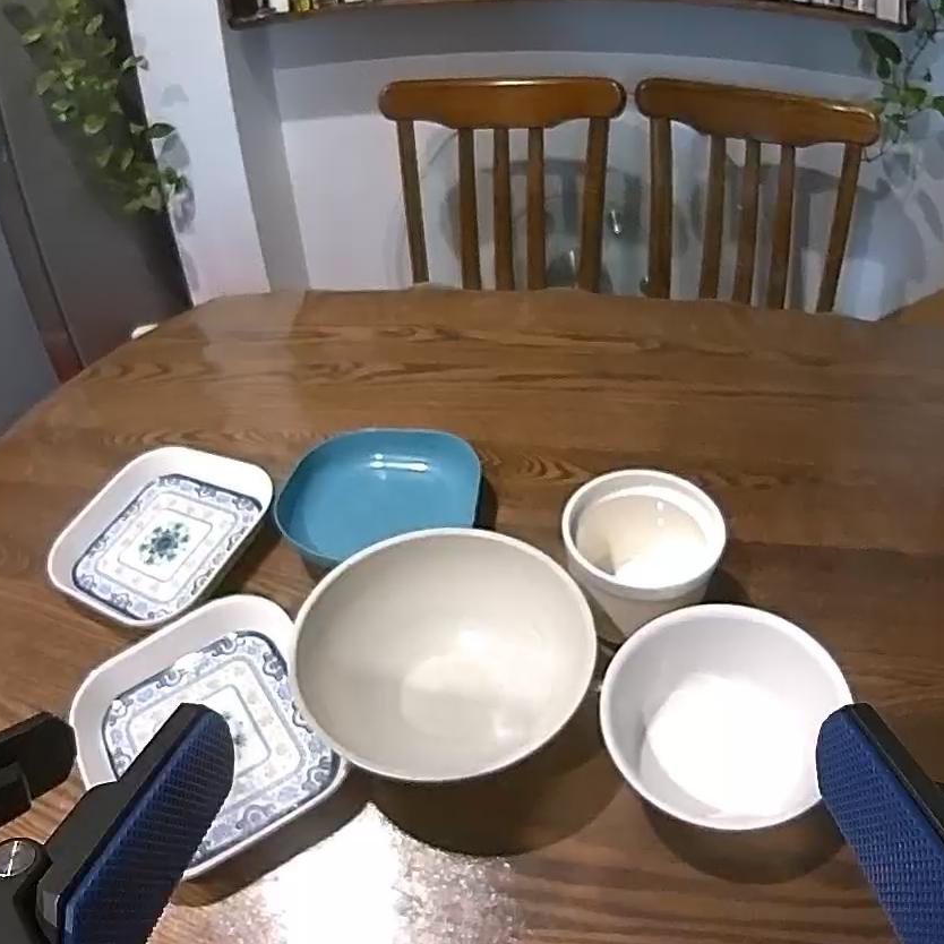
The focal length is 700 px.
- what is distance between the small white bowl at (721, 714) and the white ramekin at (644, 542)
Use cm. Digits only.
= 10.1
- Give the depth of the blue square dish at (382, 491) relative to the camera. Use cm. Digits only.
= 45.0
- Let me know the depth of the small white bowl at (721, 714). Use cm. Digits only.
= 32.2
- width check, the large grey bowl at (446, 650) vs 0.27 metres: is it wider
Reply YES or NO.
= NO
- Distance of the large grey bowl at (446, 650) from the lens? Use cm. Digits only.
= 35.4
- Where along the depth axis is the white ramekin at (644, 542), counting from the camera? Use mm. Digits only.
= 370
